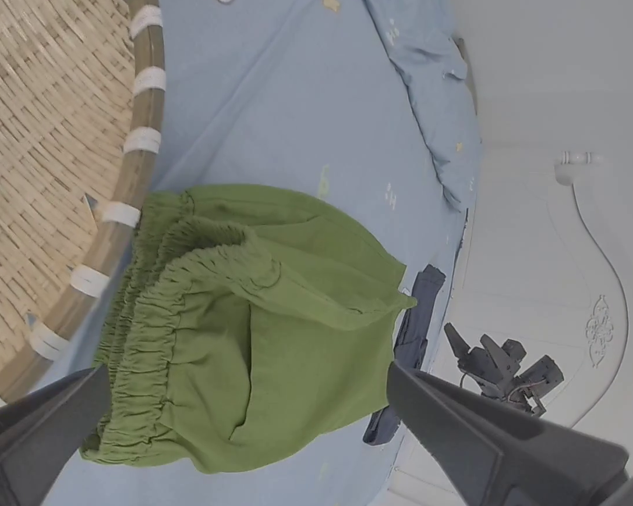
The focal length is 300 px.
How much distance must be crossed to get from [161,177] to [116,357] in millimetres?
113

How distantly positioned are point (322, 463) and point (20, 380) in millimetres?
506

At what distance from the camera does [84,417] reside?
64mm

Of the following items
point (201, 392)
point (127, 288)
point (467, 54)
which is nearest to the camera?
point (127, 288)

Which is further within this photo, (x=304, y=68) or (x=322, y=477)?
(x=322, y=477)

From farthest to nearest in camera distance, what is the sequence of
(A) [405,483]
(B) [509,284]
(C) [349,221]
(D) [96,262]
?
(B) [509,284] > (A) [405,483] > (C) [349,221] > (D) [96,262]

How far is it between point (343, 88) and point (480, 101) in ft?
5.446

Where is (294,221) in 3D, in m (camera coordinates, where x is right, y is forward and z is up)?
(-0.019, 0.265, 0.027)

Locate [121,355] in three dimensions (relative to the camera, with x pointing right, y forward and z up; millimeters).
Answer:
(-102, 138, -58)

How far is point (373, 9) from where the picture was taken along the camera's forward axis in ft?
1.298

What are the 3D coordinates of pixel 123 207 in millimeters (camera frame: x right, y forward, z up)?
(-65, 88, 15)

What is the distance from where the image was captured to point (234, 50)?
0.201 m

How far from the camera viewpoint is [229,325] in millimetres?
196

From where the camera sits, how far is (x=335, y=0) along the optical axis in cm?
31.6

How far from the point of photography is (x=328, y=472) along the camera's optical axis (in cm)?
48.3

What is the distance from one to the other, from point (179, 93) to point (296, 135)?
0.427ft

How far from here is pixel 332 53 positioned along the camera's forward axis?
12.49 inches

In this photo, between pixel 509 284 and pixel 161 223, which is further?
pixel 509 284

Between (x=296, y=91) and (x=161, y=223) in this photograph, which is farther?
(x=296, y=91)

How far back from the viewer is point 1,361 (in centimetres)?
7.2

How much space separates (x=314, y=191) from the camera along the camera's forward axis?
1.032ft

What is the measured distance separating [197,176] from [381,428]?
25.76 inches

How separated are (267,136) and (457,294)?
1075mm
